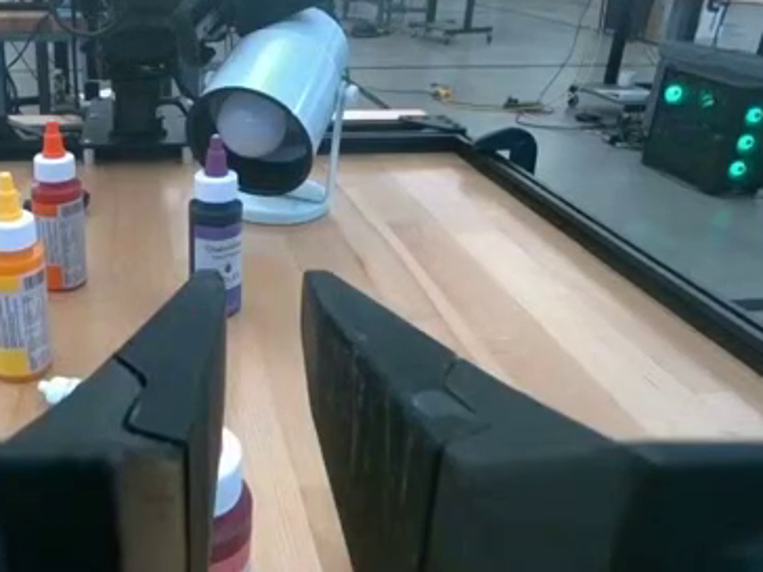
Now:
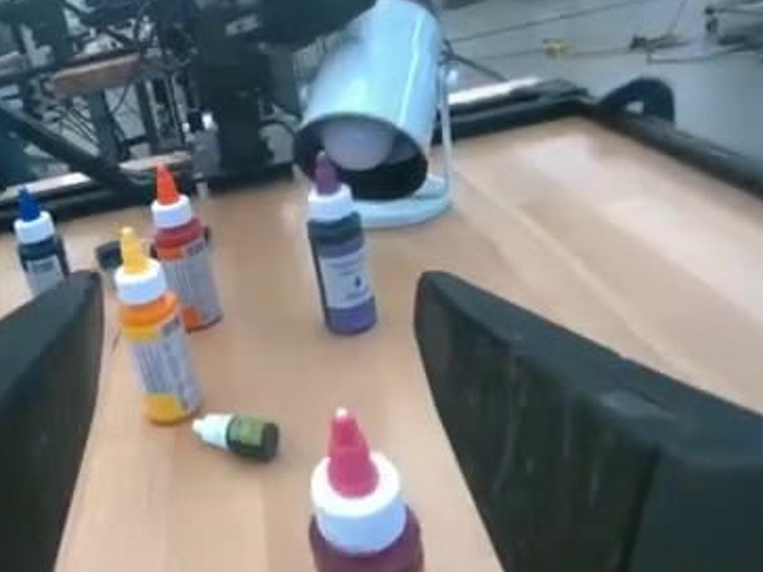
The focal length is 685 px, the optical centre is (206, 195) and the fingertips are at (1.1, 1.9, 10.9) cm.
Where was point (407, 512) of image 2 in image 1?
[243, 485]
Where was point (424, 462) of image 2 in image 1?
[260, 443]
